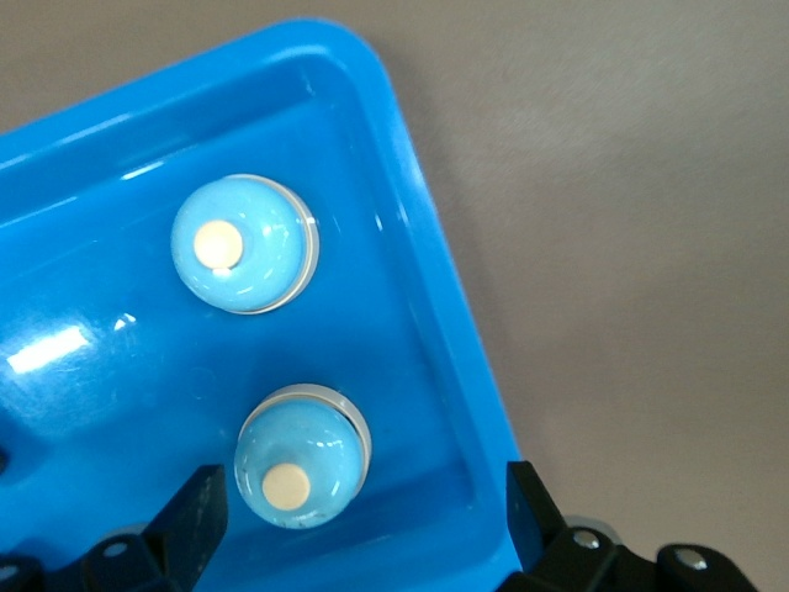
Operator: To get my fingers lined up with the tray @ (450,358), which way and how far do I move sideways?
Robot: 1.3 in right
Operator: tcp to the tray @ (450,358) along the approach axis, how far
Robot: 1.8 in
Operator: Going by the picture from the wrist, should the gripper shift up or shift down to point at the tray @ (450,358)?
Robot: up
